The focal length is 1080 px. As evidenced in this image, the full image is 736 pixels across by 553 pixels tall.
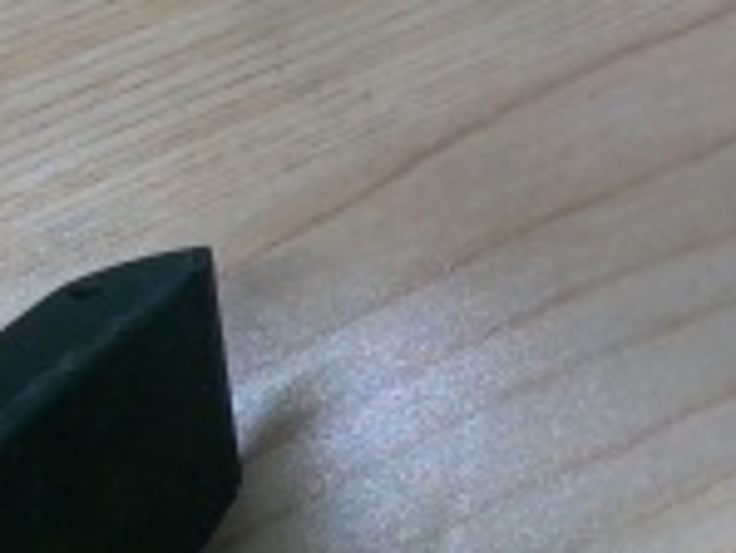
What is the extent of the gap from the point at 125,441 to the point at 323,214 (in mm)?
58

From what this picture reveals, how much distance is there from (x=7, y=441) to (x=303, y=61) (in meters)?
0.087

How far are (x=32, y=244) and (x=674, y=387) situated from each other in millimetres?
83

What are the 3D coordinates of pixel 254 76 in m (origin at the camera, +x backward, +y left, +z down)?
(-0.151, 0.015, -0.027)

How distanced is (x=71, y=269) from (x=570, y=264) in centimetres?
6.3

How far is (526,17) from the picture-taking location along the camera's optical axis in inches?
5.79

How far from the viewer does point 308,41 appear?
15.2 cm

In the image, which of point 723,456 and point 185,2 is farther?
point 185,2

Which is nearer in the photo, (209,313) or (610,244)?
(209,313)

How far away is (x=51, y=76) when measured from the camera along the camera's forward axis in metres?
0.158

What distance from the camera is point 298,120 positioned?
0.483ft

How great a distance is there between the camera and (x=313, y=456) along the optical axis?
0.409 ft

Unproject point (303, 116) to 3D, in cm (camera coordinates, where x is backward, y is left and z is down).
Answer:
(-14.8, 0.8, -2.1)

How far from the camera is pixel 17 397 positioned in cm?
7.7

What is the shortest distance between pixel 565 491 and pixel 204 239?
0.184ft

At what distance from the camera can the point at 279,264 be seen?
13.9cm

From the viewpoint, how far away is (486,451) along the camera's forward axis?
124 mm

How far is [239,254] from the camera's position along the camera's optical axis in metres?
0.141

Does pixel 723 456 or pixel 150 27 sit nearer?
pixel 723 456

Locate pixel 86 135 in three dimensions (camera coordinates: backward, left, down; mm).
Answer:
(-153, 36, -19)
